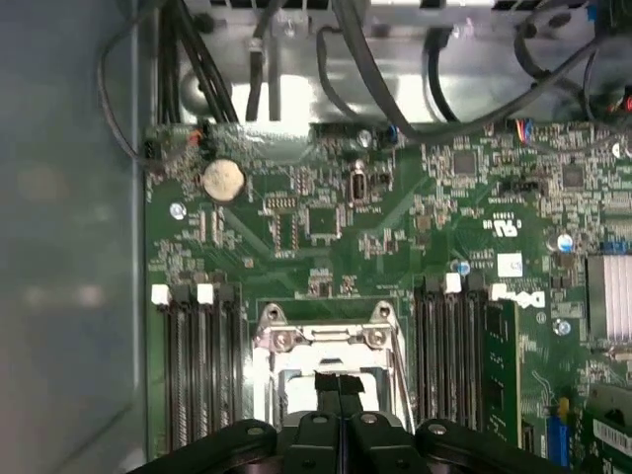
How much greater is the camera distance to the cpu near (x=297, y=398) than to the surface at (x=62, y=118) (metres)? around 0.056 m
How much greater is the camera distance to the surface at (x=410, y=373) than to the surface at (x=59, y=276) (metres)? around 0.068 m
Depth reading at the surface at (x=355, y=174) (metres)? around 0.188 m
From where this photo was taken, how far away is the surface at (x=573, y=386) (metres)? around 0.202 m
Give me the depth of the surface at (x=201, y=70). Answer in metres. around 0.207 m
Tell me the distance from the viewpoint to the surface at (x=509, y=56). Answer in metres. around 0.221 m
